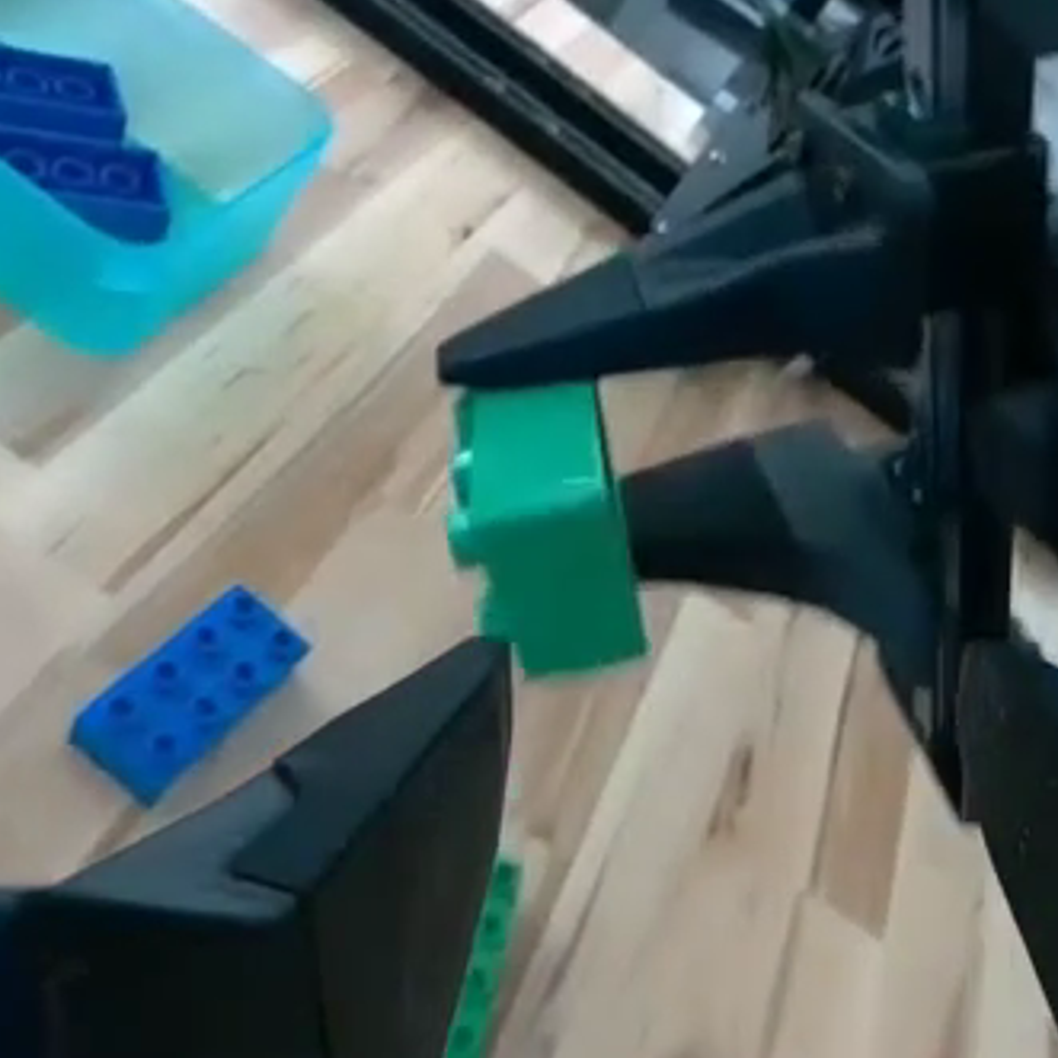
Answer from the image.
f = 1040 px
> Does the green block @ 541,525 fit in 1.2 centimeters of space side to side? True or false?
false
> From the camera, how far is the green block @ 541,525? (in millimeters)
137 millimeters
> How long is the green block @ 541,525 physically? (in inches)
1.7 inches
